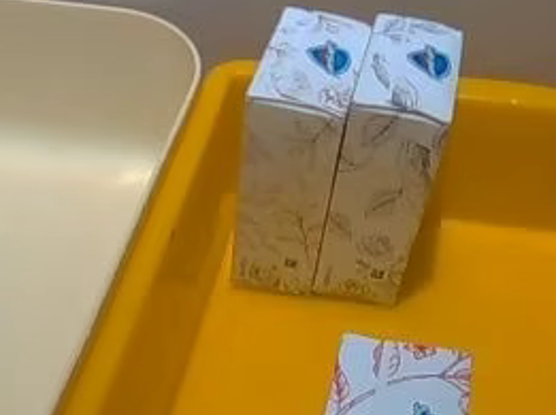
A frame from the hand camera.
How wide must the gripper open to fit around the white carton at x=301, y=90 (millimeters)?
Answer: The white carton at x=301, y=90: about 32 mm.
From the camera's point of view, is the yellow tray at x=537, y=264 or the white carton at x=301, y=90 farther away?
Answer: The farther one is the yellow tray.
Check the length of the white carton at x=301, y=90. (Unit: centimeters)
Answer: Looks like 10.9 cm.
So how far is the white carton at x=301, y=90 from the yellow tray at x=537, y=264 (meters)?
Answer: Looks like 0.147 m.
